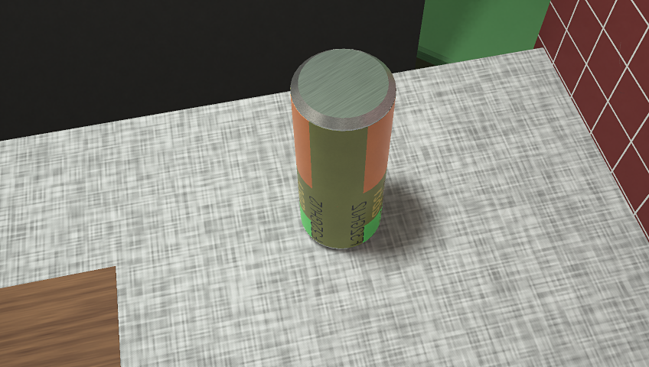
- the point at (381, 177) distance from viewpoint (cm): 37.4
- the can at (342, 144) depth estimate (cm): 32.6
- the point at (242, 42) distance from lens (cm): 85.5
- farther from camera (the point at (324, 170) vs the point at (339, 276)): point at (339, 276)
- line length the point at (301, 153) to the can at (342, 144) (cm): 3.5
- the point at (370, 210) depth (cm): 39.4
